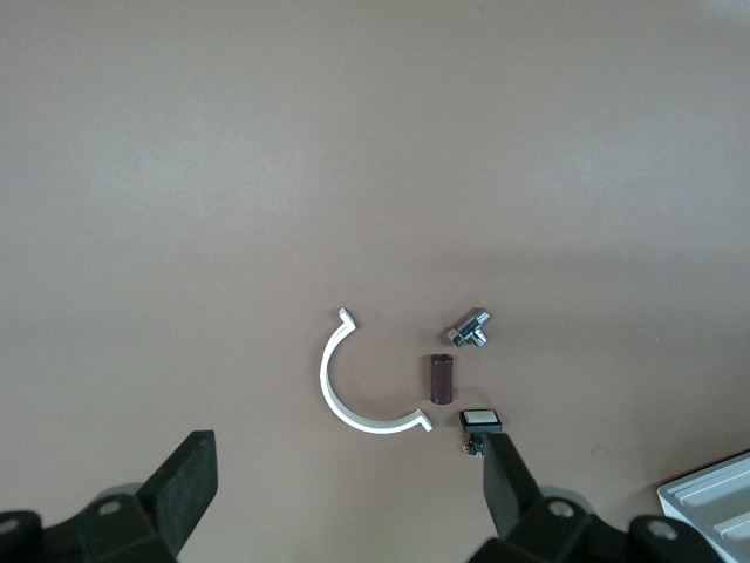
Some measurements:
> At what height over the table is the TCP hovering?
0.430 m
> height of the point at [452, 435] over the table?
0.000 m
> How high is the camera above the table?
0.582 m
